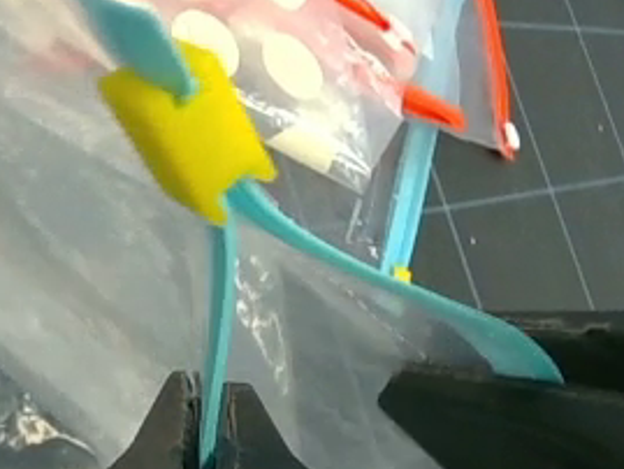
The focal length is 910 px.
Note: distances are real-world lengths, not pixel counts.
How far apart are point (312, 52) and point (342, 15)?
40 mm

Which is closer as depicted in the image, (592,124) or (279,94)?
(279,94)

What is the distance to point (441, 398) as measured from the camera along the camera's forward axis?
17.2 cm

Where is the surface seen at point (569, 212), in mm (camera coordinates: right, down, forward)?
(152, -13, 559)

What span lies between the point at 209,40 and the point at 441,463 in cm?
22.1

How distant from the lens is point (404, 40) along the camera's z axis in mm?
441

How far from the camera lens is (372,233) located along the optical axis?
42.9cm

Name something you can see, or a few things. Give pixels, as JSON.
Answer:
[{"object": "zipper", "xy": [223, 289]}]

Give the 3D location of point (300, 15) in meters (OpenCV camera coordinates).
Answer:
(-0.006, -0.093, 0.393)

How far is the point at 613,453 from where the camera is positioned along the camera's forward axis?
14.8 cm

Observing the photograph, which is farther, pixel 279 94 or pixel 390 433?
pixel 279 94

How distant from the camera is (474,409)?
167 millimetres

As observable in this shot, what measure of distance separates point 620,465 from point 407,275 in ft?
0.92

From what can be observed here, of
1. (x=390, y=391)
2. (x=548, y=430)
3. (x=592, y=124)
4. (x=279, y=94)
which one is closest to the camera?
(x=548, y=430)

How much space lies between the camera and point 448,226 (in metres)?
0.48

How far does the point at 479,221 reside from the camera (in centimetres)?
49.4

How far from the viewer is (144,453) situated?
0.10 m

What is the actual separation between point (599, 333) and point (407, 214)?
0.921 ft
